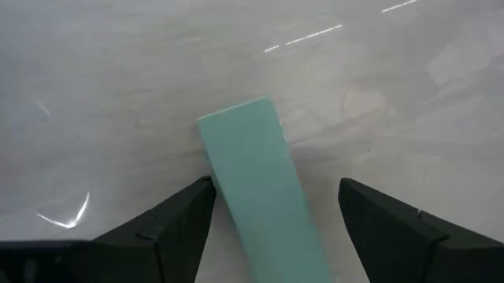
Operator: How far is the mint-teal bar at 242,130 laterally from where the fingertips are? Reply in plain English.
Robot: The left/right gap between the gripper fingers and the mint-teal bar at 242,130 measures 1.5 centimetres left.
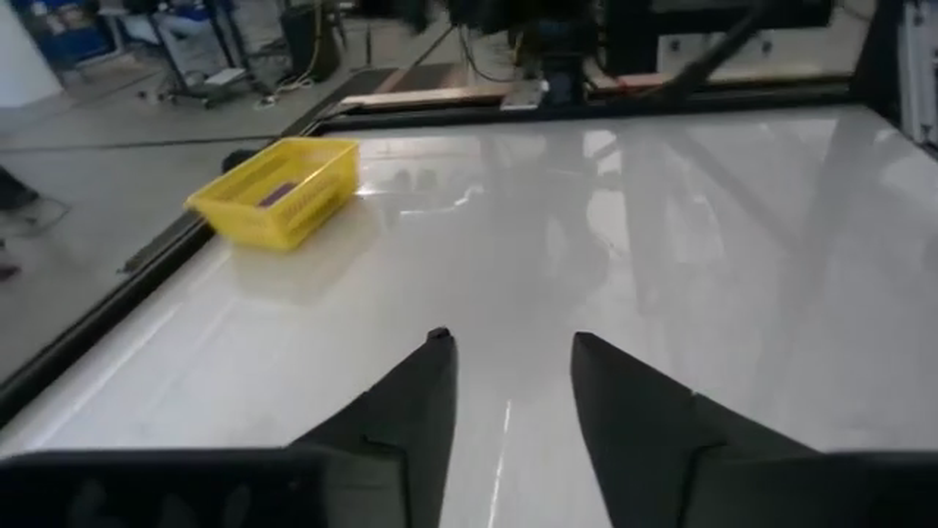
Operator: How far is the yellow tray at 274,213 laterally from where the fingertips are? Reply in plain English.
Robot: The left/right gap between the gripper fingers and the yellow tray at 274,213 measures 19.4 centimetres left.
